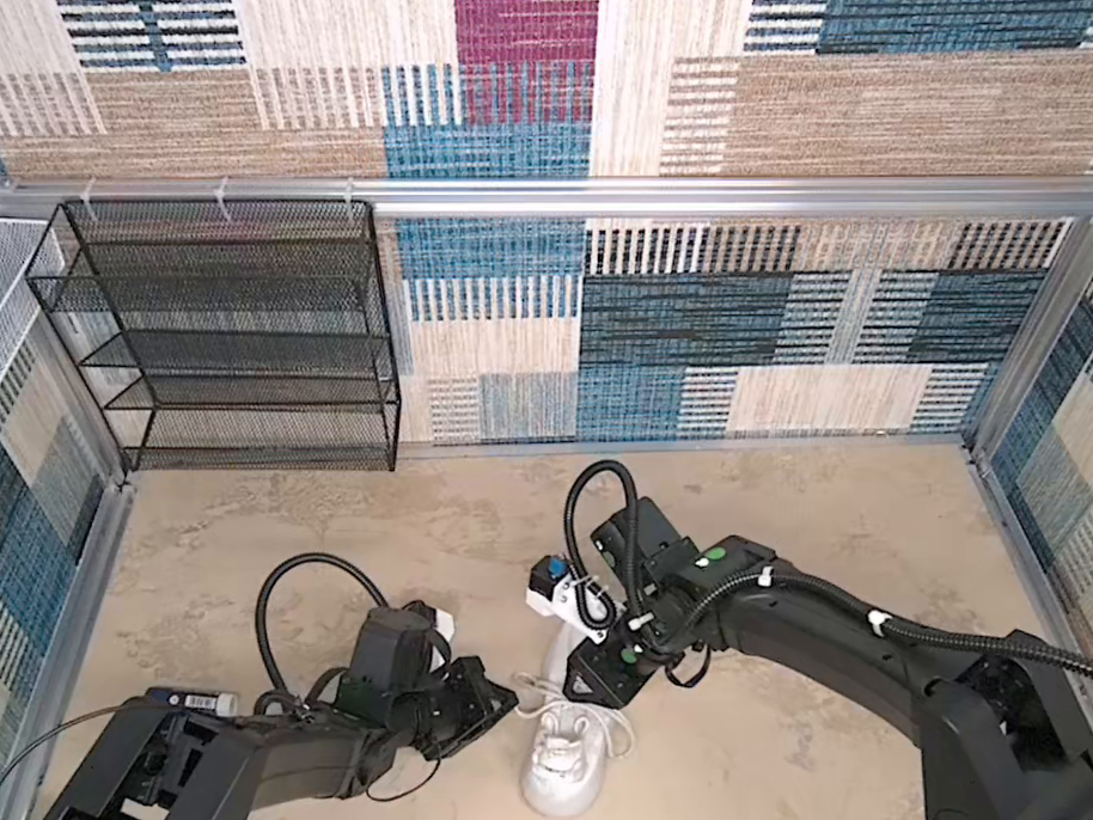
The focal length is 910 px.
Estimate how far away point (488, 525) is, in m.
1.149
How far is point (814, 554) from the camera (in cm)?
110.3
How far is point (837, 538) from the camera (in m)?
1.133
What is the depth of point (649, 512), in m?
0.759
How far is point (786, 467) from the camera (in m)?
1.208
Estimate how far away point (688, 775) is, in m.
0.933
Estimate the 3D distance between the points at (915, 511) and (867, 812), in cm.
42.6
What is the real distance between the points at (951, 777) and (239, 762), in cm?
40.1
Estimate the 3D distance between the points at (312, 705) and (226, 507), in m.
0.514
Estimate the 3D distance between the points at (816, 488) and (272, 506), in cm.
70.9
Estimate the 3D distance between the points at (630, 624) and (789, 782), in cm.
34.0
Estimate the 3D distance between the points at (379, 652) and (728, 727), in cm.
40.5
